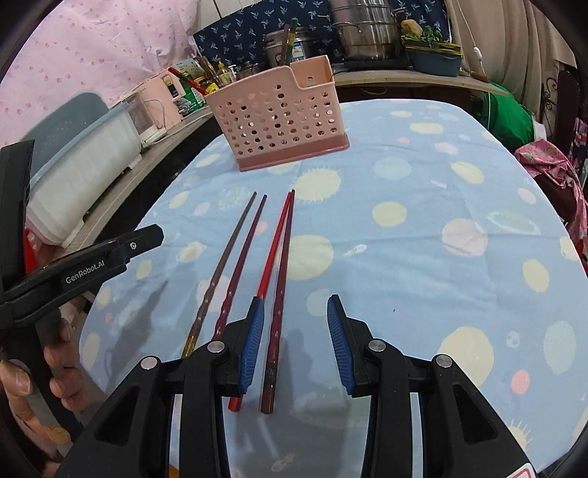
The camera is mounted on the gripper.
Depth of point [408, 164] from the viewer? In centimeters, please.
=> 24.8 centimeters
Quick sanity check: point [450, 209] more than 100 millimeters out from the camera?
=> Yes
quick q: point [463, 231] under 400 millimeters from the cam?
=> Yes
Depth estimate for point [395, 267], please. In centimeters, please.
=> 17.1 centimeters
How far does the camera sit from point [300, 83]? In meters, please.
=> 0.285 meters
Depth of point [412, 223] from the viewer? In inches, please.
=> 7.6 inches
